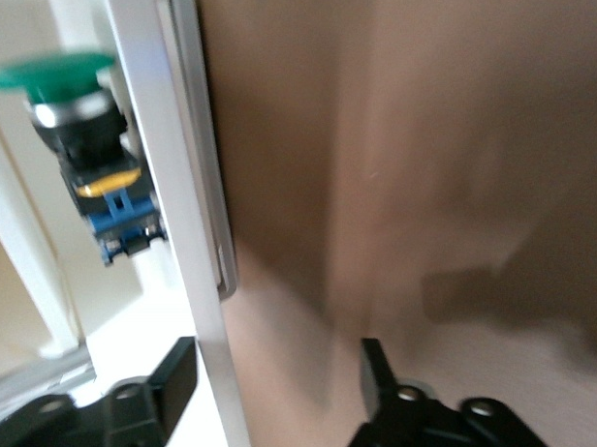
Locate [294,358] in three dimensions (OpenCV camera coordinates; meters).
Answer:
(-0.004, 0.114, 0.314)

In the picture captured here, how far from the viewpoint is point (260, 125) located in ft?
0.78

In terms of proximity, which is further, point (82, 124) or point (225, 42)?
point (225, 42)

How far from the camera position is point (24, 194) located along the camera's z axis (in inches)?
10.60

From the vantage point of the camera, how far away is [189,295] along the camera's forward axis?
141 millimetres

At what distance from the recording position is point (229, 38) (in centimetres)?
23.7

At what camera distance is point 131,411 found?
10.2 cm

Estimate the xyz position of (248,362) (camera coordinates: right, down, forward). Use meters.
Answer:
(-0.059, 0.165, 0.444)

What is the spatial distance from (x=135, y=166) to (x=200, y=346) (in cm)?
9.9

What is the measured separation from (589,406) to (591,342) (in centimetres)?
2.3

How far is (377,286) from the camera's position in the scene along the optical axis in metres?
0.19

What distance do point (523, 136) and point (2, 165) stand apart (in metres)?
0.30

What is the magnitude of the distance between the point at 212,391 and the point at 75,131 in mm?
136

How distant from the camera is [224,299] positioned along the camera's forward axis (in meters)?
0.38

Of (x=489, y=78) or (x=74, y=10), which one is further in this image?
(x=74, y=10)

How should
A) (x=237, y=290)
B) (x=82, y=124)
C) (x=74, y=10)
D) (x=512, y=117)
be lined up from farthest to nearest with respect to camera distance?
1. (x=237, y=290)
2. (x=74, y=10)
3. (x=82, y=124)
4. (x=512, y=117)

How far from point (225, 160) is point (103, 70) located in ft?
0.42

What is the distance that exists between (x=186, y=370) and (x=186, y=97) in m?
0.21

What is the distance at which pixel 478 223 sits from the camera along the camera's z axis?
12.9cm

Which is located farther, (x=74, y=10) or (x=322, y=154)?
(x=74, y=10)

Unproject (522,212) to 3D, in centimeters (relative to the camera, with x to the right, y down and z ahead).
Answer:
(6.9, -0.3, 11.5)

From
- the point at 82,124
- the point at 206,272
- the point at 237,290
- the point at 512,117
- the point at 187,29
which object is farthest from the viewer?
the point at 237,290

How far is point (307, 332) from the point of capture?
27.5cm
